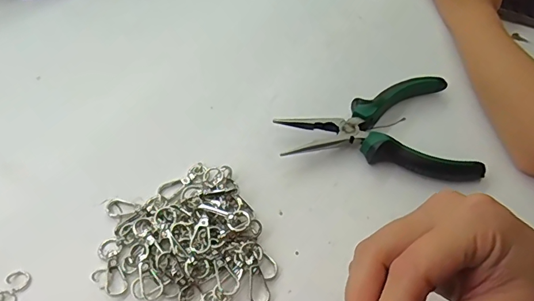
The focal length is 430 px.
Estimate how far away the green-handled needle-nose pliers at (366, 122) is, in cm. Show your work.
Edge pixels: (287, 151), (479, 179)
Real size across the line of sight ≈ 15.3 cm
Size in the image = √((479 - 287)² + (179 - 151)²) = 194 px
Depth = focal length × real size / size in the image = 430 × 15.3 / 194 = 33.9 cm
